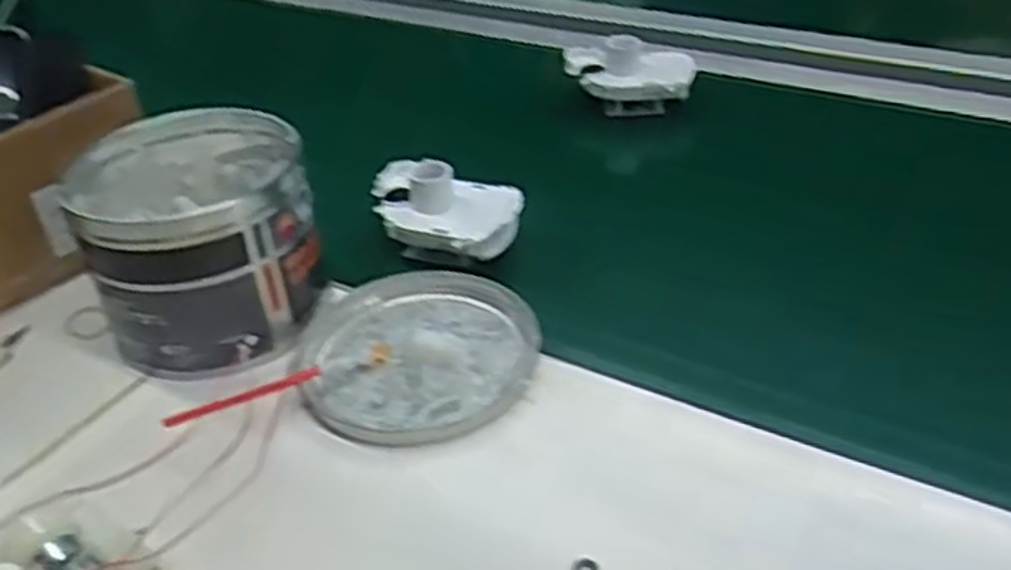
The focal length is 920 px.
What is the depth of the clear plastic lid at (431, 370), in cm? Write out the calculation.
Opposite edges: (291, 362), (538, 360)
Physical span ≈ 13.6 cm
Span in pixels = √((538 - 291)² + (362 - 360)²) = 247 px
Depth = focal length × physical span / span in pixels = 920 × 13.6 / 247 = 50.7 cm
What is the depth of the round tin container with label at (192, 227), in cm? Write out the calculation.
Opposite edges: (192, 108), (190, 379)
Physical span ≈ 15.7 cm
Span in pixels = √((192 - 190)² + (379 - 108)²) = 271 px
Depth = focal length × physical span / span in pixels = 920 × 15.7 / 271 = 53.3 cm
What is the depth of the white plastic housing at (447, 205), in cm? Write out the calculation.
Opposite edges: (372, 208), (524, 208)
Physical span ≈ 9.7 cm
Span in pixels = 524 - 372 = 152 px
Depth = focal length × physical span / span in pixels = 920 × 9.7 / 152 = 58.7 cm
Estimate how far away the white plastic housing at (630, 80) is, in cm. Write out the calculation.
Opposite edges: (564, 70), (697, 70)
Physical span ≈ 10.8 cm
Span in pixels = 697 - 564 = 133 px
Depth = focal length × physical span / span in pixels = 920 × 10.8 / 133 = 74.7 cm
